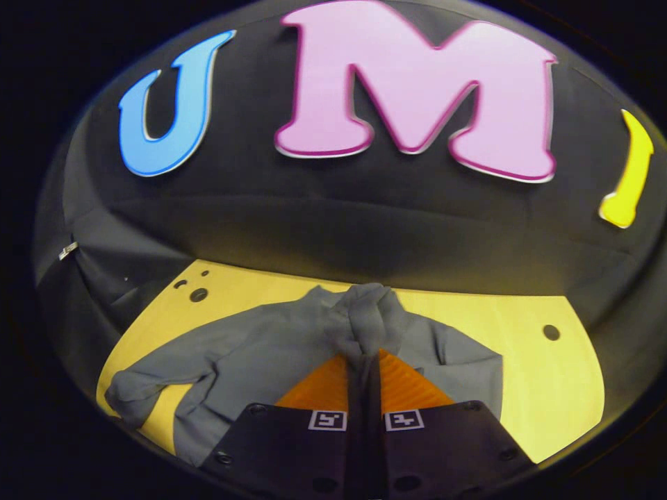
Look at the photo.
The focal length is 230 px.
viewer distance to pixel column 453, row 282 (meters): 0.39
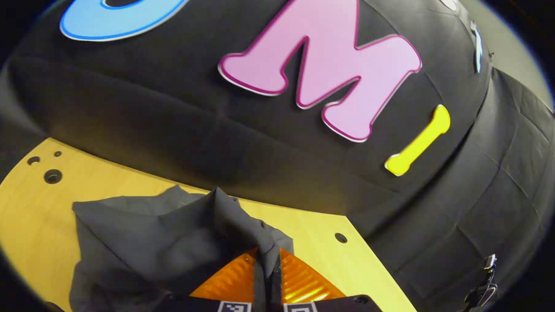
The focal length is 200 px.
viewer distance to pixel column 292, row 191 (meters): 0.53
